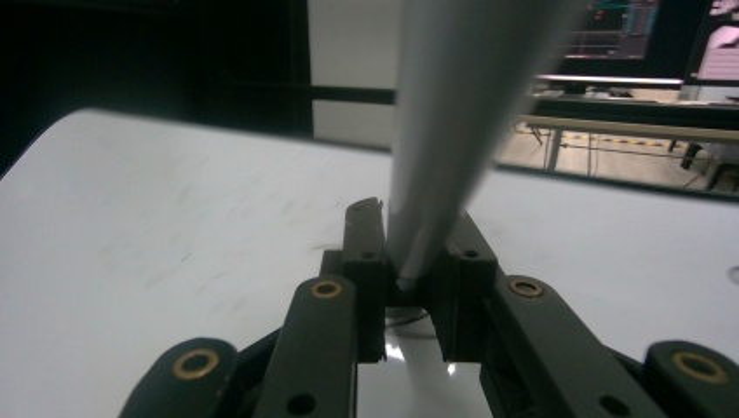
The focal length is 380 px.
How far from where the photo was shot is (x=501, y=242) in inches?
4.77

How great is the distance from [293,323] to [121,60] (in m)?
1.289

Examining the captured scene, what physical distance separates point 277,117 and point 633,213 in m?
1.528

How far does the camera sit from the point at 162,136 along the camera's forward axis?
0.673 ft

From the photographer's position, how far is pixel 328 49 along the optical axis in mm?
1552

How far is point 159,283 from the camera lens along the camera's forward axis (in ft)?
0.506

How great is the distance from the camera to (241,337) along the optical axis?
13.0 cm

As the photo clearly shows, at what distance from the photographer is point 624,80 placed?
1.276 meters

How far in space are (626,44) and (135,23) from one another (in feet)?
4.990

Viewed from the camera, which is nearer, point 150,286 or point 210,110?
point 150,286

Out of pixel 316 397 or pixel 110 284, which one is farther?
pixel 110 284

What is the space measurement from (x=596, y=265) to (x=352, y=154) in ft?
0.308

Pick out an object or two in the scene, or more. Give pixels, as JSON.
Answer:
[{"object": "slim grey pen-like stick", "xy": [452, 112]}]

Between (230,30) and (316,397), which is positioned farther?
(230,30)

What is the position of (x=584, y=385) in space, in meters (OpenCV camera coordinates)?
(0.029, 0.023, 0.050)

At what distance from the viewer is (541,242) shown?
0.117 meters

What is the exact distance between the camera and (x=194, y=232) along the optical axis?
0.162 meters

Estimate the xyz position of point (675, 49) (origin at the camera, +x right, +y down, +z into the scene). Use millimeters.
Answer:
(957, -497, 1174)
